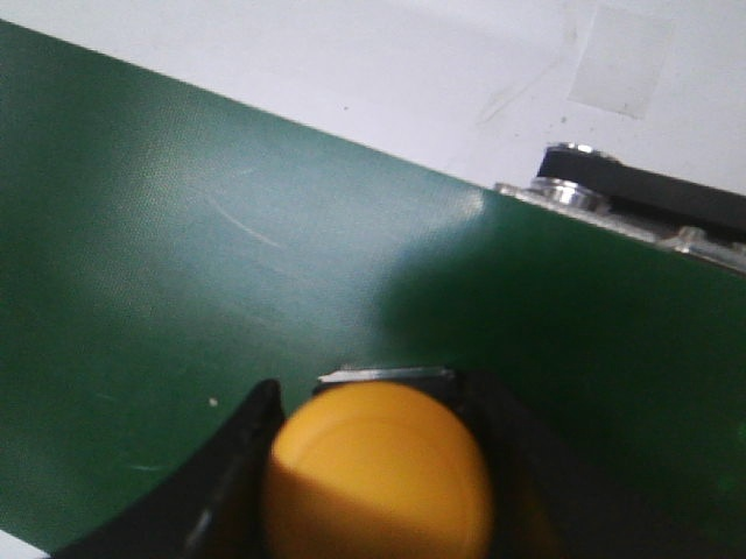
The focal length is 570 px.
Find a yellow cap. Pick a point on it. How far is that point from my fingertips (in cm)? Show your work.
Where the fingertips would meet: at (383, 423), depth ≈ 11.7 cm
Yellow cap: at (377, 472), depth ≈ 8.5 cm
Ahead = object depth − fingertip depth = 8.5 − 11.7 = -3.2 cm
Right of the fingertips ≈ -0.2 cm
Down from the fingertips ≈ -0.2 cm
Straight-line distance = √(ahead² + right² + down²) = √((-3.2)² + (-0.2)² + (-0.2)²) = 3.2 cm
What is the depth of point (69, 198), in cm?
17.9
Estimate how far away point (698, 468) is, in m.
0.15
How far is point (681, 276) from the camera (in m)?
0.15
